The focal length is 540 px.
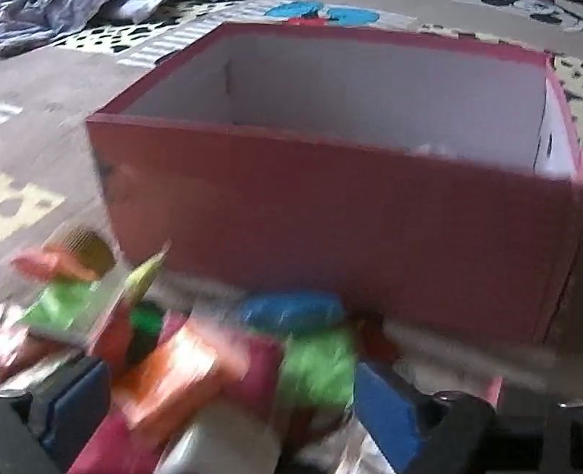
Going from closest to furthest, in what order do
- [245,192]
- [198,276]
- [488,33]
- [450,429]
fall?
[450,429] < [245,192] < [198,276] < [488,33]

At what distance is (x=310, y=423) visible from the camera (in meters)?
0.253

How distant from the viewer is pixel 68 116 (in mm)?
557

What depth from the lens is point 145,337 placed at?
0.254 m

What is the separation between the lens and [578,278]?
329 millimetres

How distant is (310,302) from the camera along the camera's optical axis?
0.933 feet

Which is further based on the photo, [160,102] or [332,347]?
[160,102]

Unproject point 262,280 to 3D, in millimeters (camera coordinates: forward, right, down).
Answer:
(319, -17, 26)

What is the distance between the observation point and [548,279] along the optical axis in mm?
254

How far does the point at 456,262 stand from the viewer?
26.7 centimetres

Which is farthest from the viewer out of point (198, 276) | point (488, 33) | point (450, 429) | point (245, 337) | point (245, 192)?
point (488, 33)

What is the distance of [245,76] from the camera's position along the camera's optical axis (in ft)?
1.534

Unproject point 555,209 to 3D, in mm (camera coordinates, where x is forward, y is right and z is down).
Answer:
(231, 123, -13)

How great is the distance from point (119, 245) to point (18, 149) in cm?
24.3

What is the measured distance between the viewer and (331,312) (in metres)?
0.280

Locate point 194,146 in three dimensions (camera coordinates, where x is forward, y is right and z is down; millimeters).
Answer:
(279, -51, -48)

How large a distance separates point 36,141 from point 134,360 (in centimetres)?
36.6

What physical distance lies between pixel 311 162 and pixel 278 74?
22.2cm

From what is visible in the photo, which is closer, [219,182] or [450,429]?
[450,429]

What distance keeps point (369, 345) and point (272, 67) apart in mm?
271

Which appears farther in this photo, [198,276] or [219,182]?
[198,276]

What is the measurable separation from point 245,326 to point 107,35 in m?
0.679

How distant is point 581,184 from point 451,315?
0.342ft
